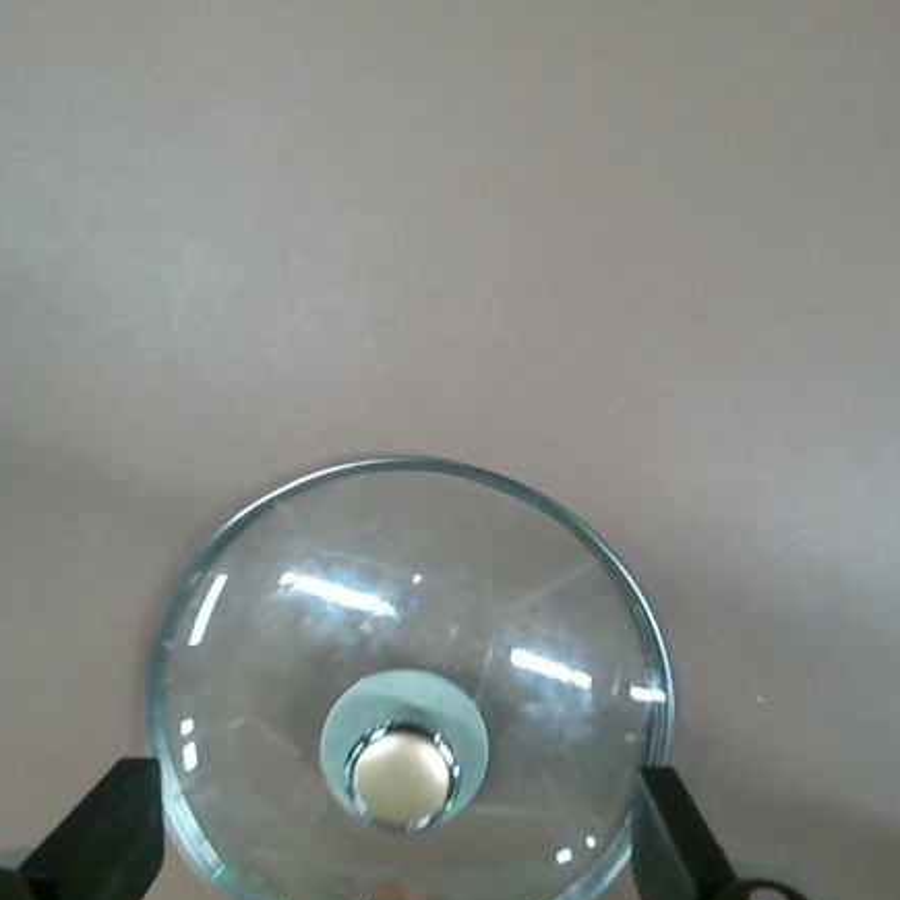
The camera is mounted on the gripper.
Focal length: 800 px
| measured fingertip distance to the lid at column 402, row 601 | 0.198 m |
